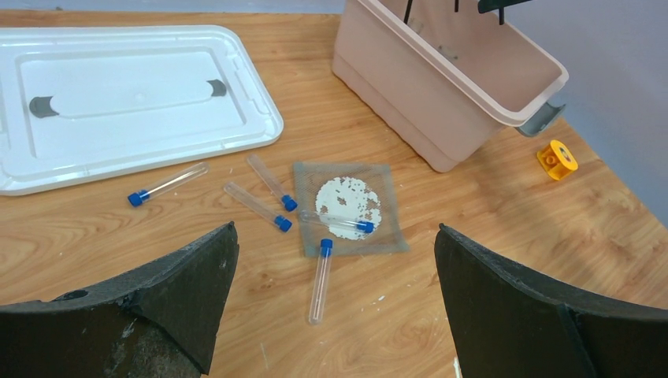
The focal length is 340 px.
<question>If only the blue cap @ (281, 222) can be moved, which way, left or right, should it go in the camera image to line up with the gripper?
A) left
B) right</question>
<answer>B</answer>
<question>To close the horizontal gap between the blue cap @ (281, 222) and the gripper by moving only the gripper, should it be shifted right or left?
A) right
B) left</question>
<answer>B</answer>
